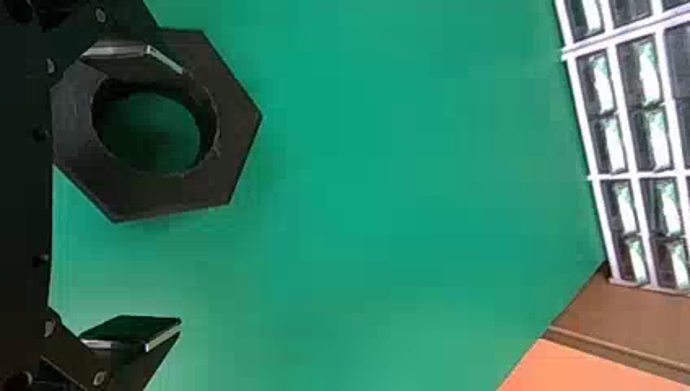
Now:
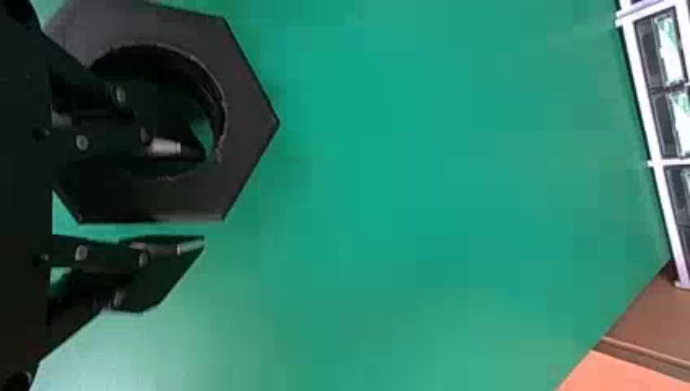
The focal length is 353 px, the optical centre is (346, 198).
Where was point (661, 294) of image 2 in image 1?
[598, 289]
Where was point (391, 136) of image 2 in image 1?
[374, 153]
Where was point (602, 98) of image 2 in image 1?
[550, 121]
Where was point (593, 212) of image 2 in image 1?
[542, 219]
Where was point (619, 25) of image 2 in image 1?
[564, 59]
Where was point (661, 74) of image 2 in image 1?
[596, 102]
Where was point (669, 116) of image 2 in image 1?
[603, 138]
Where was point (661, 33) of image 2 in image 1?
[597, 68]
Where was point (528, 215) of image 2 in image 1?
[487, 222]
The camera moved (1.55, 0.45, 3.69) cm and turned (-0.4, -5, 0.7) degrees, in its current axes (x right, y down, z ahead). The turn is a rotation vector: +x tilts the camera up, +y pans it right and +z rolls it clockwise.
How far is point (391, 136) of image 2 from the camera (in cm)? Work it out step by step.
In image 1: (374, 153)
Lens distortion: small
With the camera's turn undone = (374, 153) rotated by (0.4, 5, -0.7) degrees = (405, 149)
Shift in x = 405 - 391 = 14 px
Pixels from centre = 405 - 346 = 59 px
Depth = (focal length * move right - pixels from centre * move ahead) / shift = (353 * 1.55 - 59 * 3.69) / 14 = (547.15 - 217.71) / 14 = 329.44 / 14 = 23.5 cm
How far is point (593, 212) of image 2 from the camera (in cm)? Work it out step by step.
In image 1: (542, 219)
Lens distortion: small
With the camera's turn undone = (542, 219) rotated by (0.4, 5, -0.7) degrees = (585, 215)
Shift in x = 585 - 593 = -8 px, too small to triangulate
Depth ≈ 34.5 cm
